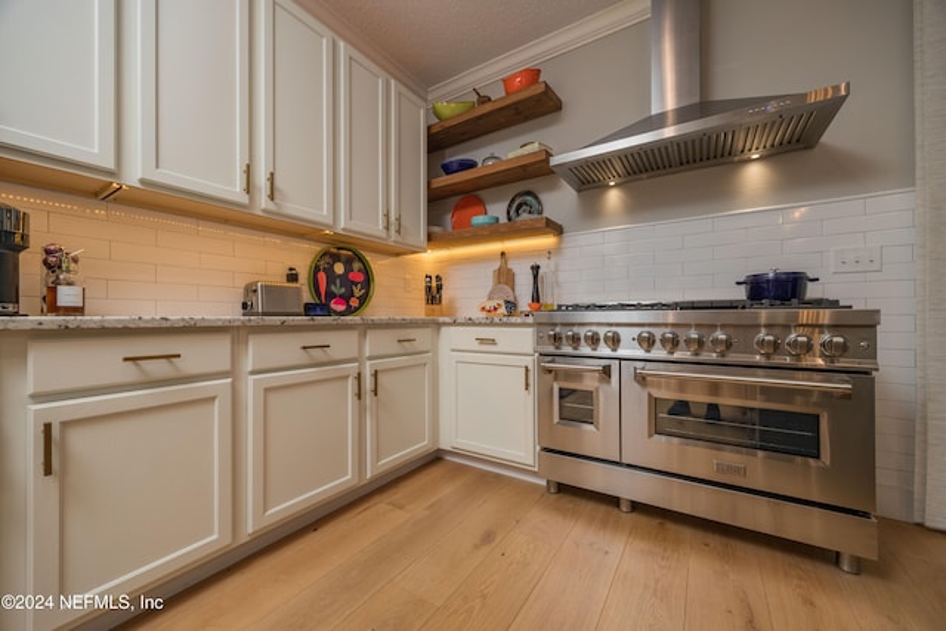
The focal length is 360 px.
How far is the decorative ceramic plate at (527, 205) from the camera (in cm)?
245.5
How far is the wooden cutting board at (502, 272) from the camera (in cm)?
250.3
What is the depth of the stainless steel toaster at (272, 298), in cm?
167.8
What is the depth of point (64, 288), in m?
1.162
